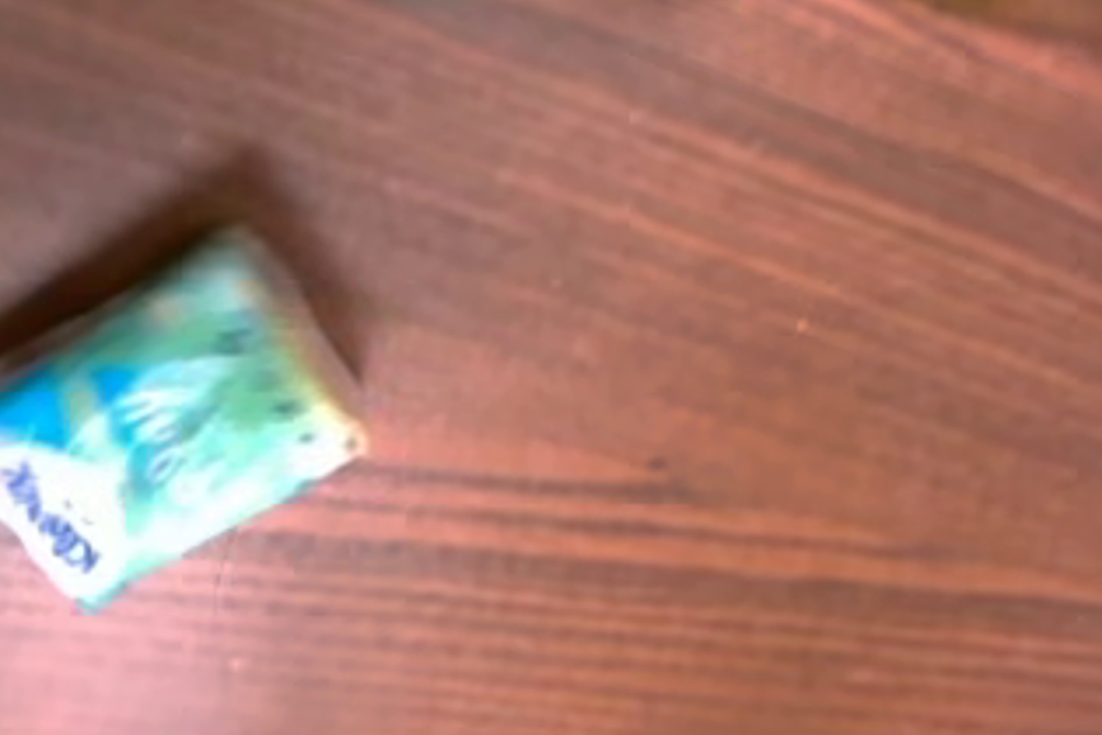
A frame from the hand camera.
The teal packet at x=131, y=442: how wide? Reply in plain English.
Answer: The teal packet at x=131, y=442 is roughly 50 mm across.
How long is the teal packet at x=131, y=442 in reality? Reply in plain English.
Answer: In real life, the teal packet at x=131, y=442 is about 74 mm long.
